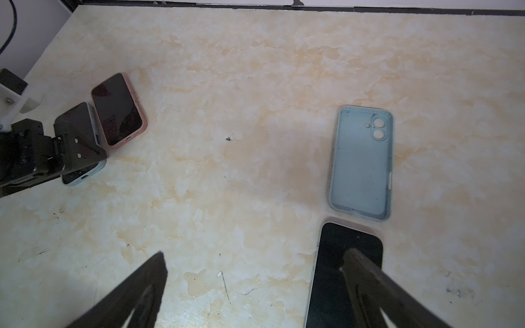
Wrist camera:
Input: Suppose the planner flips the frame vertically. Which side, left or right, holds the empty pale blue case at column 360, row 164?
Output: right
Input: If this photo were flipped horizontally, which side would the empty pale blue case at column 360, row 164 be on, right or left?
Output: left
